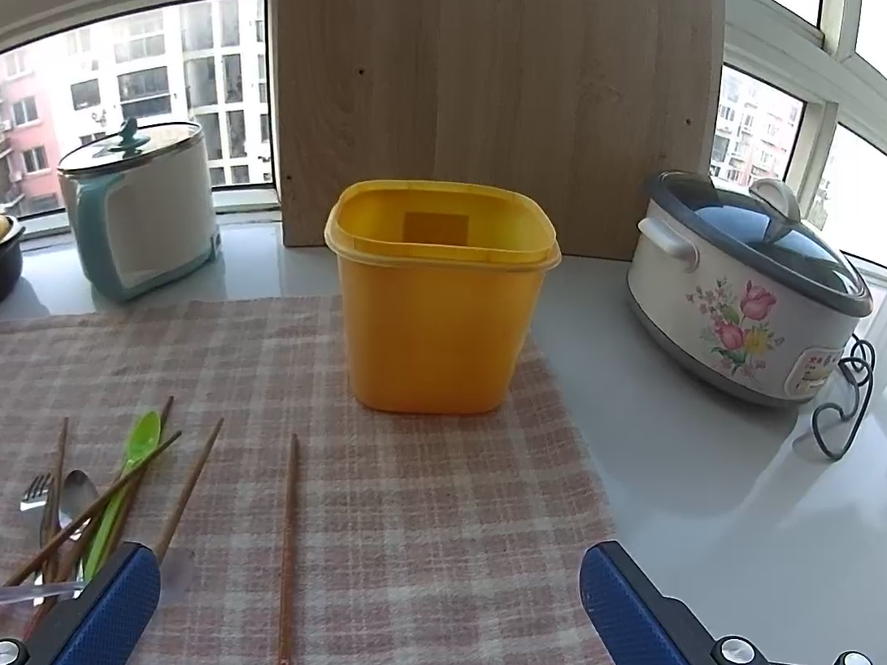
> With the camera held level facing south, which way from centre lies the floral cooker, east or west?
west
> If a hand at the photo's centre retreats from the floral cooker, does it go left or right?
left
